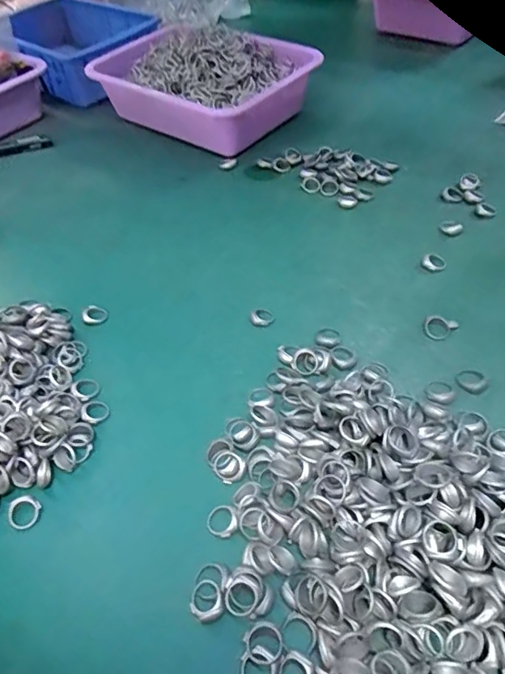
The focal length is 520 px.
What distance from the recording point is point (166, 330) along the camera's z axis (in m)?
0.51

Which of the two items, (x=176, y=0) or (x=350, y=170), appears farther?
(x=176, y=0)

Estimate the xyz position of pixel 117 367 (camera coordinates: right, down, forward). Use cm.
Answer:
(-12.6, 2.8, 48.5)

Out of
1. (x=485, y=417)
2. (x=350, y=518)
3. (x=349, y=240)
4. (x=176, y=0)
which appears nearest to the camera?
(x=350, y=518)

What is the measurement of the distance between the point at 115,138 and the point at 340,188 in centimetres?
34.2

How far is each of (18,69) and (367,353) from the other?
0.68m

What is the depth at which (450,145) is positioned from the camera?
70.1 centimetres

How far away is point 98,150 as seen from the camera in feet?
2.39

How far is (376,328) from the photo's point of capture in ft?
1.60

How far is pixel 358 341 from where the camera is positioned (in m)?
0.48

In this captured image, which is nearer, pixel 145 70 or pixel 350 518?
pixel 350 518

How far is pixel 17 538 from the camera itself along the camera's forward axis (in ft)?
1.24

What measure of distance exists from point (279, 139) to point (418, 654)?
0.64 metres

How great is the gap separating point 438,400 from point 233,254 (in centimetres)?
26.3

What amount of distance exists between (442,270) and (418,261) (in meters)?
0.03

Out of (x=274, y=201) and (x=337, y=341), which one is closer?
(x=337, y=341)

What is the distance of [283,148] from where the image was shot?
0.73 m

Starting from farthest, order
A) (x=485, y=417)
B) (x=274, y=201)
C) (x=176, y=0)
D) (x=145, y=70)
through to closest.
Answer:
(x=176, y=0) → (x=145, y=70) → (x=274, y=201) → (x=485, y=417)

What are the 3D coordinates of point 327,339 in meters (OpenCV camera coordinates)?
(0.069, 0.003, 0.480)

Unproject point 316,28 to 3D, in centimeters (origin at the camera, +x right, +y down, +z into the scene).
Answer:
(13.1, -62.8, 107.5)

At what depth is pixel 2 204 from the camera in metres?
0.69

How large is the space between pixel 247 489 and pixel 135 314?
236 millimetres

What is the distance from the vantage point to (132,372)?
479mm
